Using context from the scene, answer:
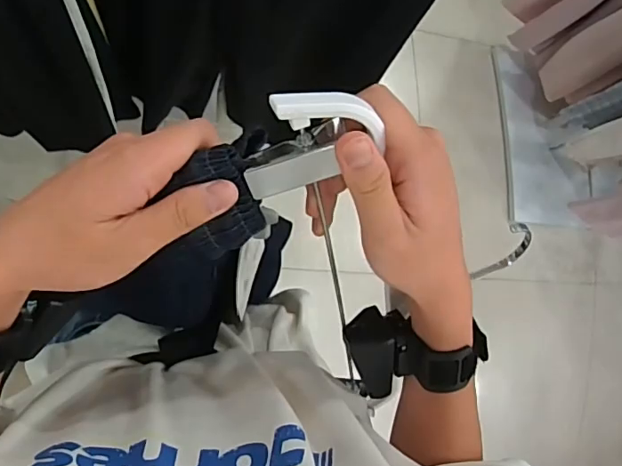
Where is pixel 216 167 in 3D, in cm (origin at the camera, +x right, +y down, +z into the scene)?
(-4.6, -3.2, 26.6)

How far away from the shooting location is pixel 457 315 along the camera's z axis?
0.333 meters

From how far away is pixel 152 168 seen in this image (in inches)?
10.16

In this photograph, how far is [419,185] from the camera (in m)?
0.282

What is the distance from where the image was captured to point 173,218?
26.2cm

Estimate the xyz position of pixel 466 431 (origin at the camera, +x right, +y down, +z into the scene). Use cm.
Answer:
(12.8, 14.4, 38.8)

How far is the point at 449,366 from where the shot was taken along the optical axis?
0.347 meters

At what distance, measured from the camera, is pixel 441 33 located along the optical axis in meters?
1.615

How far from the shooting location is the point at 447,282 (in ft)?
1.044

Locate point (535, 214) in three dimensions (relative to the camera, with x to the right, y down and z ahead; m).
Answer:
(0.719, -0.052, 1.619)

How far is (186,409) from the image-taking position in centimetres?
34.0

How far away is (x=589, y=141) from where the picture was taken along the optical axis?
51.51 inches
